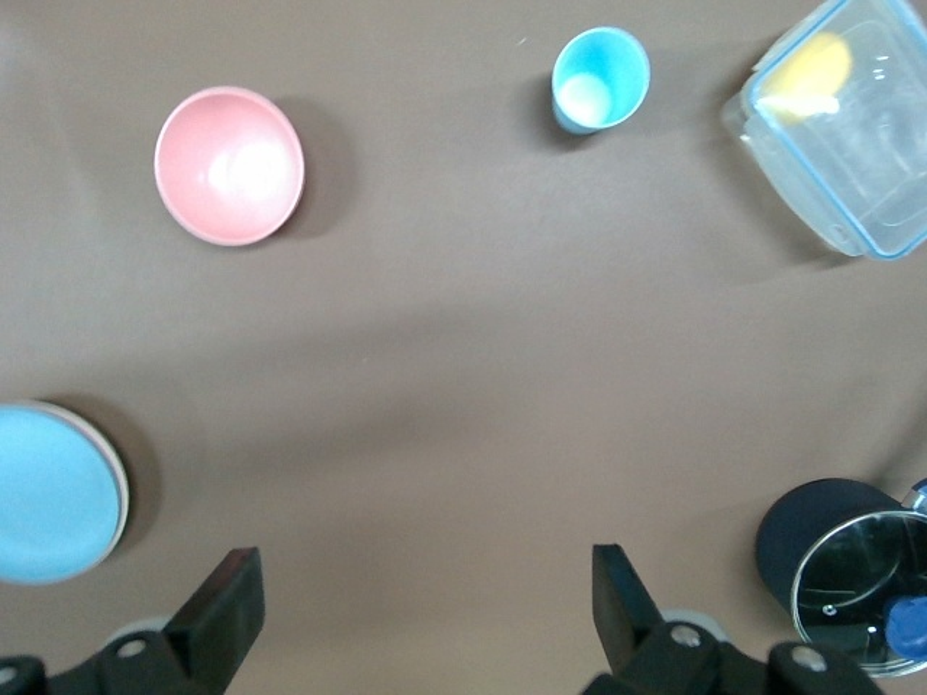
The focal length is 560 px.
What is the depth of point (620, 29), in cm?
51.6
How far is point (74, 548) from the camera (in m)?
0.601
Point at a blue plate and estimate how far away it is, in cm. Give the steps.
Position in the image: (63, 477)
Endpoints: (64, 410), (64, 578)
Size in the image = 578 - 410 = 168 px
Actual size ≈ 18.6 cm
Distance = focal length × actual size / size in the image = 560 × 18.6 / 168 = 62.0 cm
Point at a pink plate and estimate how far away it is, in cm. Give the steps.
Position in the image: (229, 170)
Endpoints: (229, 87), (229, 245)
Size in the image = 245 - 87 = 158 px
Actual size ≈ 14.1 cm
Distance = focal length × actual size / size in the image = 560 × 14.1 / 158 = 50.0 cm
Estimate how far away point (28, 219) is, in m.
0.568
